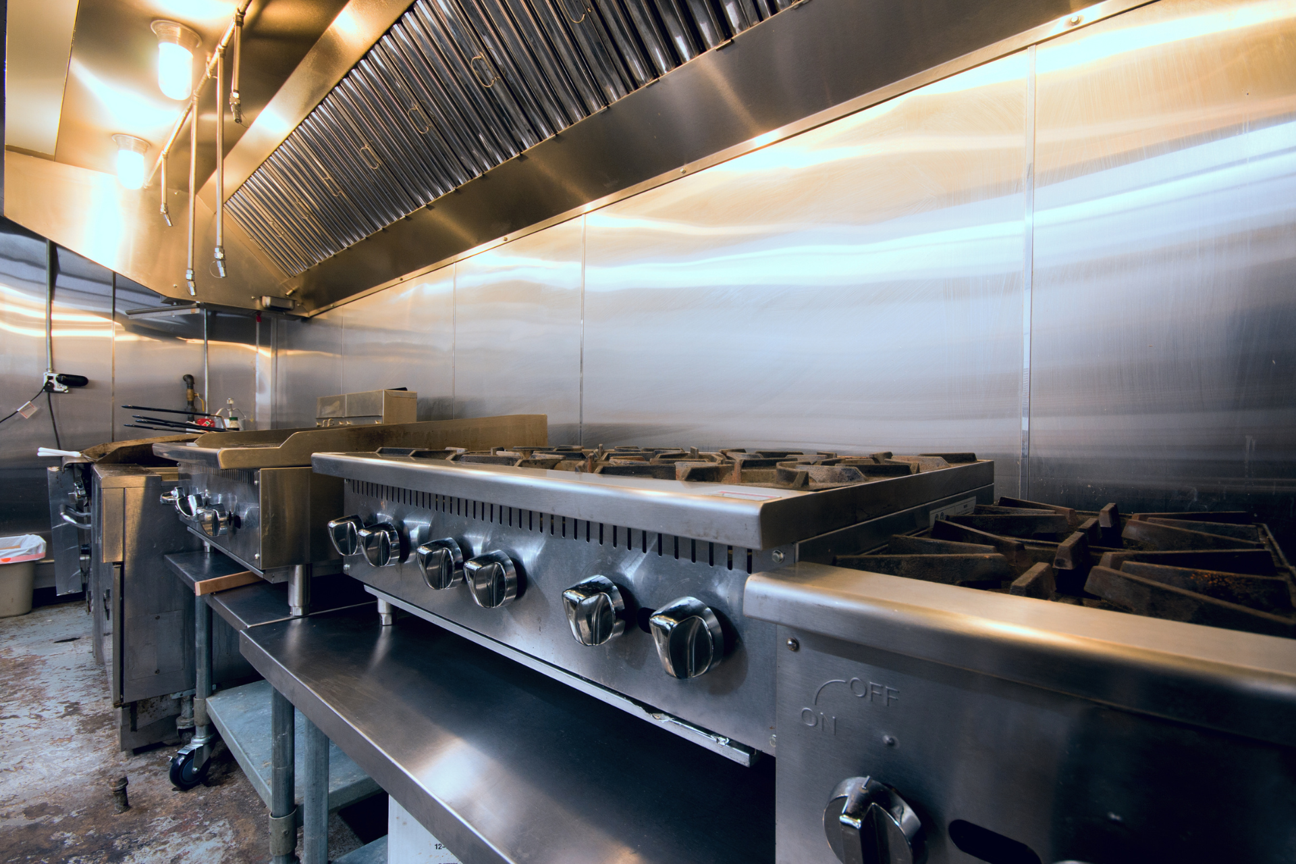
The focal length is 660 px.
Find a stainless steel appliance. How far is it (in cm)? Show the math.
Pixel: (624, 556)
Edges: (339, 545), (987, 499)
Span in the image = √((987 - 339)² + (545 - 499)²) = 650 px
Real span ≈ 80.0 cm
Depth = focal length · real span / span in the image = 660 · 80.0 / 650 = 81.2 cm
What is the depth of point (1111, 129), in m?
1.14
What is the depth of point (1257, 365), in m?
1.03
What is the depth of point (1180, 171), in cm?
108.5
